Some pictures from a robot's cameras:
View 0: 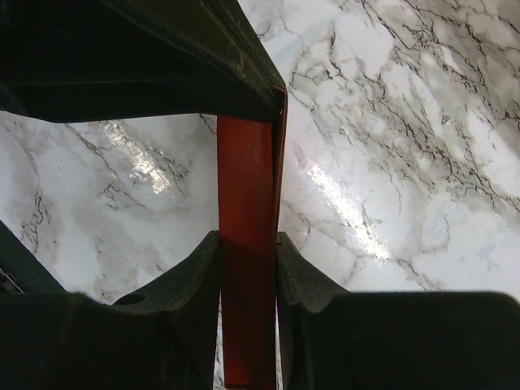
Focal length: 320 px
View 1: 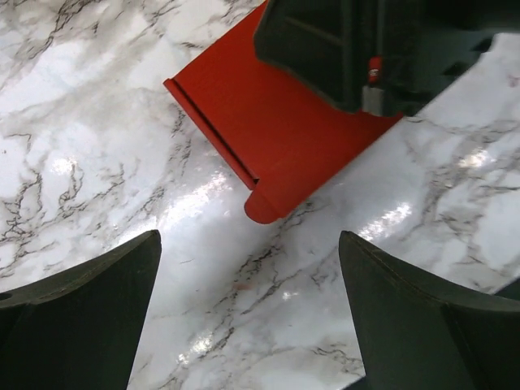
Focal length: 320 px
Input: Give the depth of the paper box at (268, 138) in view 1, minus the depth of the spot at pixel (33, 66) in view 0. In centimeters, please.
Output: 10.1
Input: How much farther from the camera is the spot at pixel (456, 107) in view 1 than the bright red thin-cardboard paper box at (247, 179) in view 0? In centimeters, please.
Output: 8.0
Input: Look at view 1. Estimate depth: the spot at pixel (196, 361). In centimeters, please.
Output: 20.5
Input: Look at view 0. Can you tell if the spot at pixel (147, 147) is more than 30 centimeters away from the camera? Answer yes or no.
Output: no
